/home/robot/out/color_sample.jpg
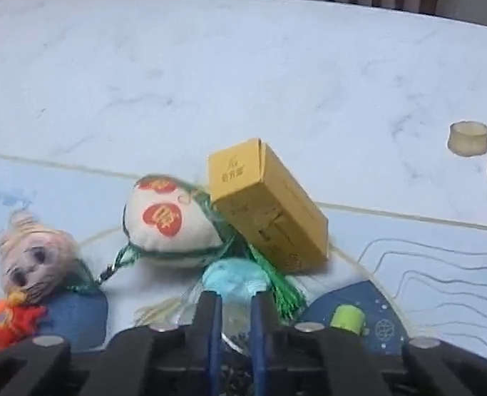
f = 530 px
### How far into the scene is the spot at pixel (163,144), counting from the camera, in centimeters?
40.0 cm

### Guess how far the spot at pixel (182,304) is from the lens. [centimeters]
29.9 cm

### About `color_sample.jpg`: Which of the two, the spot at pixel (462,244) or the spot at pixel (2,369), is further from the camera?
The spot at pixel (462,244)

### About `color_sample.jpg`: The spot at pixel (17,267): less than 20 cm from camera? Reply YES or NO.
NO

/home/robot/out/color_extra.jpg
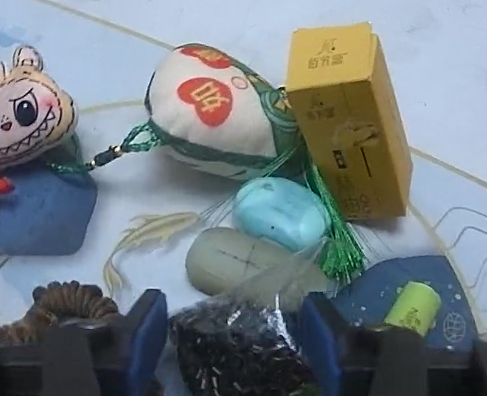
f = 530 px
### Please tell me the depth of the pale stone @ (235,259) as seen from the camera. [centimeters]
19.1 cm

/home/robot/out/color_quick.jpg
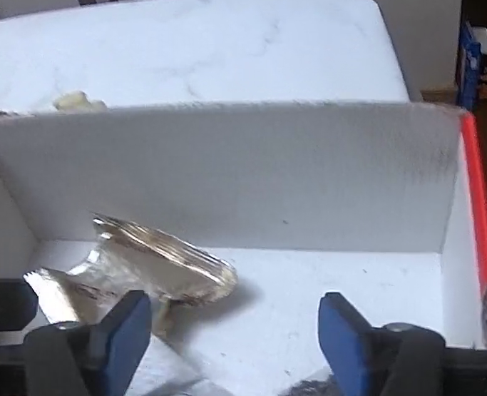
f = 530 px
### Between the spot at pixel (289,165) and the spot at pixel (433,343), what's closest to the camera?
The spot at pixel (433,343)

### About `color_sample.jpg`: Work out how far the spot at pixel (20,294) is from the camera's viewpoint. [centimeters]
28.8 cm

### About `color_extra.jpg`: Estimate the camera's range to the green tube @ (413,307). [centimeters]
18.6 cm

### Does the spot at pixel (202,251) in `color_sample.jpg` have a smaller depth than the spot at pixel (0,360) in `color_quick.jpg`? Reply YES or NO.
NO

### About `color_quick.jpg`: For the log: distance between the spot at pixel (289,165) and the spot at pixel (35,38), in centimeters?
45.4 cm

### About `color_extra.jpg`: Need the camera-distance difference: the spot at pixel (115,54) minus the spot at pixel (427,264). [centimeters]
5.6 cm

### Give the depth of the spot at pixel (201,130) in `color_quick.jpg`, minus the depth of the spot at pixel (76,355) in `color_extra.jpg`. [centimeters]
18.7 cm

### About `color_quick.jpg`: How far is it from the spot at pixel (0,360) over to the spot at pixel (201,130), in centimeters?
19.8 cm

